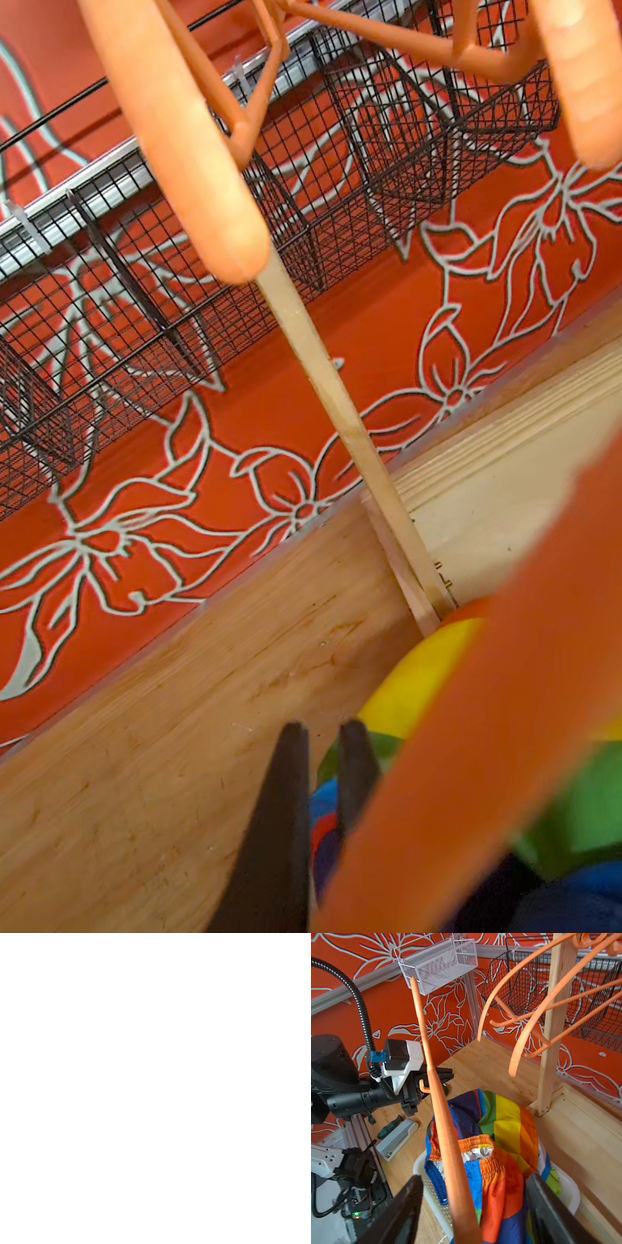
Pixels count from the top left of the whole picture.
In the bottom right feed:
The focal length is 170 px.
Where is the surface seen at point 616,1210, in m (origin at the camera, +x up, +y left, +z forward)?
(-0.271, -0.358, 0.400)

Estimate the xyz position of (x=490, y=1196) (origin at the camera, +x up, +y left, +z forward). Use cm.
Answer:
(-14.8, -3.6, 25.7)

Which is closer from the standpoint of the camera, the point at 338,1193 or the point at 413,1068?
the point at 413,1068

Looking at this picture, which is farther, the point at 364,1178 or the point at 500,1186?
the point at 364,1178

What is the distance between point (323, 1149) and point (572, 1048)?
2.754ft

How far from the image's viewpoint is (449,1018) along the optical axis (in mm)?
886

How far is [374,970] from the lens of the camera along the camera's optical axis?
617mm

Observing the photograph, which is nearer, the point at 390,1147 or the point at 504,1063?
the point at 390,1147

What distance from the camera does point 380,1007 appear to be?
0.680 m

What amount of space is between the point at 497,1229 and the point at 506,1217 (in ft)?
0.064

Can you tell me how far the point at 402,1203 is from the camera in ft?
0.221

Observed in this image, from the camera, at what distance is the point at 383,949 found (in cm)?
60.4

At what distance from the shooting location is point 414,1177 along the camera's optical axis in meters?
0.083

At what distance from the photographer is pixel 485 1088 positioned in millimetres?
745

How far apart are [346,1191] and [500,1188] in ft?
1.828

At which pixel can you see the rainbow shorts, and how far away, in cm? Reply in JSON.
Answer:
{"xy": [506, 1137], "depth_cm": 43.1}

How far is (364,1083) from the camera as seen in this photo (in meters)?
0.303

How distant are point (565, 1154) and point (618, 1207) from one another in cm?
15.0
